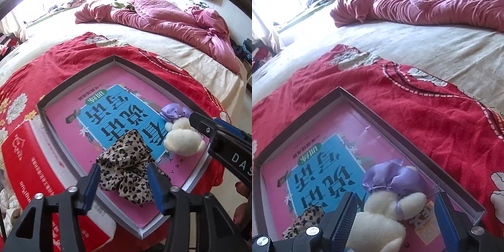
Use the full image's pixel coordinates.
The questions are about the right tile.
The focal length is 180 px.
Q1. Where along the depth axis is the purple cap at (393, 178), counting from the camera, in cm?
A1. 15.9 centimeters

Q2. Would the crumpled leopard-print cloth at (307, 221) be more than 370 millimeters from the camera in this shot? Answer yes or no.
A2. no

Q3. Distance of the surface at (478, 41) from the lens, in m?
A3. 0.346 meters

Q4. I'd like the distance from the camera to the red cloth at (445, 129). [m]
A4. 0.211 meters

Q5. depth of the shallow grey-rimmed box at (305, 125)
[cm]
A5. 31.9 centimeters

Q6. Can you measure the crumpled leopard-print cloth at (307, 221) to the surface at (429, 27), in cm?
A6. 59.4 centimeters

